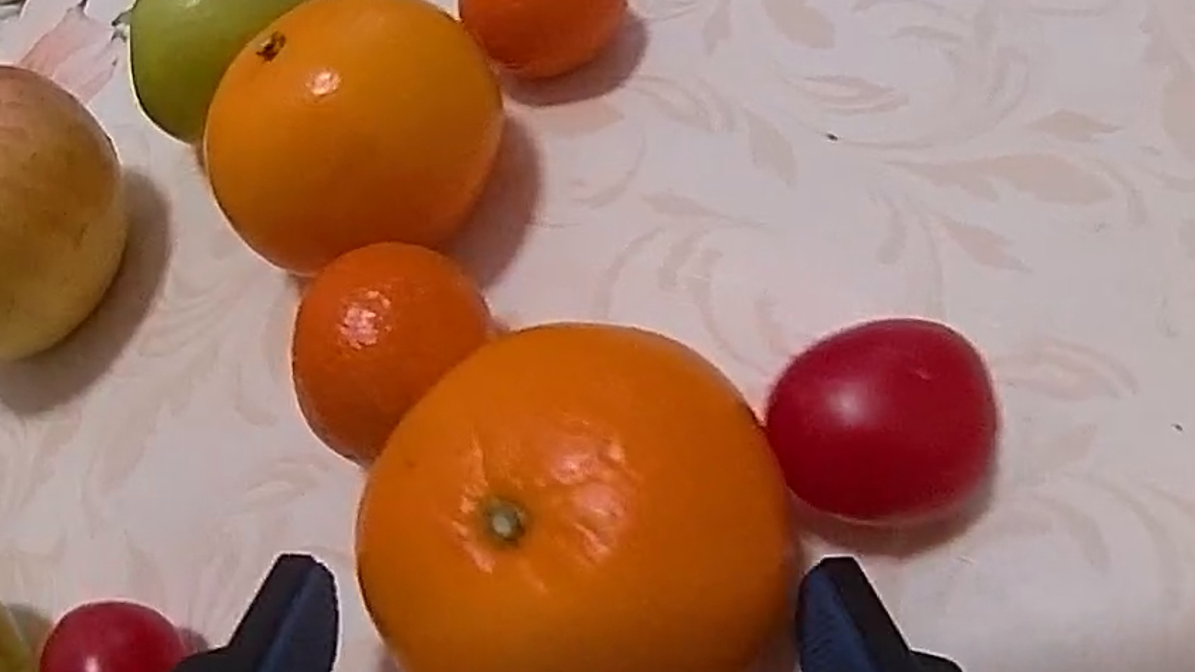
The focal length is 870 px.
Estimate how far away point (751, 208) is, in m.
0.16
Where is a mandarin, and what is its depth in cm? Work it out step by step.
Location: (383, 344)
Edges: (301, 410), (449, 257)
Apparent span = √((449 − 301)² + (410 − 257)²) = 213 px
True span ≈ 3.4 cm
Depth = focal length × true span / apparent span = 870 × 3.4 / 213 = 13.9 cm
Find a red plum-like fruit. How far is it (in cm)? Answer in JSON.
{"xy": [881, 418], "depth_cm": 10.9}
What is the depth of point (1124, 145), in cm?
13.8
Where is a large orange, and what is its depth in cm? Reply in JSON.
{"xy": [574, 543], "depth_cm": 9.4}
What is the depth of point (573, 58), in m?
0.17
